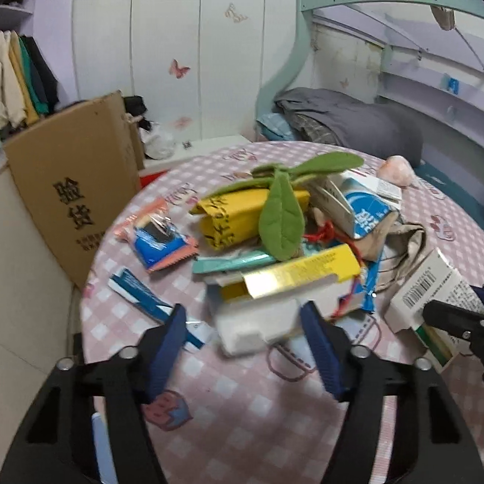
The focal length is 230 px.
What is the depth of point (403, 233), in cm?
16.9
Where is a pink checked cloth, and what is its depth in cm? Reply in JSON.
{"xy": [241, 410], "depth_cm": 10.7}
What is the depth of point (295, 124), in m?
1.104
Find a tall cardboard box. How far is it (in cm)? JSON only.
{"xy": [74, 186], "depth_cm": 61.4}
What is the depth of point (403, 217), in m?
0.243
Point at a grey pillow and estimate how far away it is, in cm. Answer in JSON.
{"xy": [353, 123], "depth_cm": 90.7}
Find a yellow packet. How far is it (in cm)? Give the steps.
Position in the image: (238, 216)
Edge pixels: (227, 193), (238, 243)
Size in pixels = sqrt((238 - 227)^2 + (243 - 193)^2) = 51 px
Physical size: about 4.1 cm
Distance = focal length * physical size / size in pixels = 230 * 4.1 / 51 = 18.5 cm
